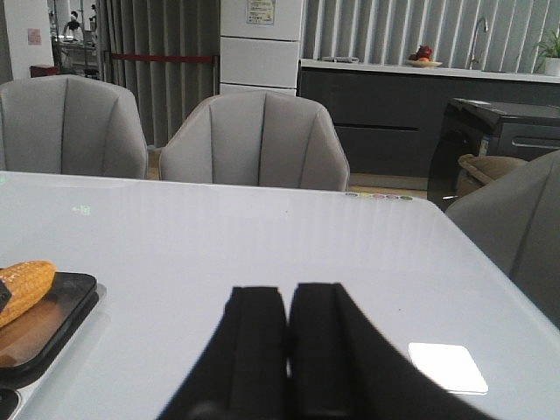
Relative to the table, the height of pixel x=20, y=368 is 3.6 centimetres.
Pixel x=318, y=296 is 21.1 centimetres above the table.
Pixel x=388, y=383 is 22.1 centimetres above the table.
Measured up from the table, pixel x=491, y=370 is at 0.0 centimetres.
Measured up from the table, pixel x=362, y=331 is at 21.8 centimetres.
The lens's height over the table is 27.4 centimetres.
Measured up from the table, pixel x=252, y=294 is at 21.1 centimetres.
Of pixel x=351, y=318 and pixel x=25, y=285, pixel x=25, y=285 is lower.
